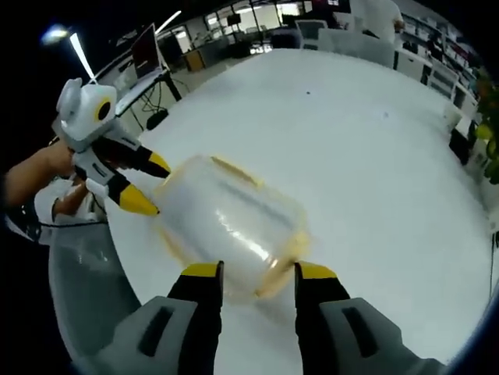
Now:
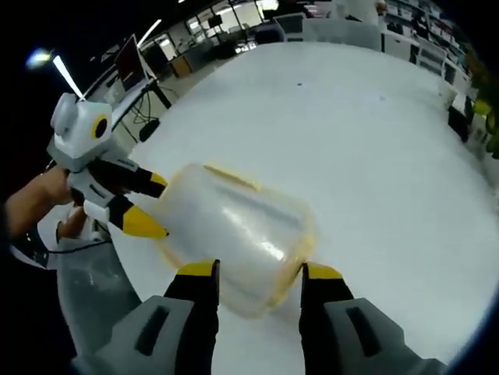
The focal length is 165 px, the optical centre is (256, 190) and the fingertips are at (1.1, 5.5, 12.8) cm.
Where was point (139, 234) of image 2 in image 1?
[133, 210]
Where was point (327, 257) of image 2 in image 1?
[318, 257]
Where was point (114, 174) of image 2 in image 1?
[115, 152]
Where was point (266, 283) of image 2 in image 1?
[255, 274]
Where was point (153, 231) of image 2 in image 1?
[147, 208]
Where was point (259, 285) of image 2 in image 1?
[247, 275]
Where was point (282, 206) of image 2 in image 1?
[279, 204]
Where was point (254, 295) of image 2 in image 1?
[241, 284]
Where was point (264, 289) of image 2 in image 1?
[253, 279]
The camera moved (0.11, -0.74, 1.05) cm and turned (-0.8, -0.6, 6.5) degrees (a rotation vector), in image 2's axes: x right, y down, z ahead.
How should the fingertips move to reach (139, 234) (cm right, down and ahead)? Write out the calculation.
In image 1: (133, 210)
Lens distortion: too large to triangulate
Depth by eye ≈ 12.6 cm
Right of the camera ≈ -11.2 cm
Down from the camera ≈ 4.3 cm
From the fingertips = (right, down, depth) - fingertips = (-11.2, 4.3, 12.6) - (1.1, 5.5, 12.8) = (-12.3, -1.2, -0.2) cm
Between the fingers? no
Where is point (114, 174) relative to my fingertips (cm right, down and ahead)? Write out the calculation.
In image 1: (115, 152)
Lens distortion: too large to triangulate
Depth by eye ≈ 15.3 cm
Right of the camera ≈ -18.2 cm
Down from the camera ≈ -2.0 cm
From the fingertips = (right, down, depth) - fingertips = (-18.2, -2.0, 15.3) - (1.1, 5.5, 12.8) = (-19.3, -7.5, 2.5) cm
Between the fingers? no
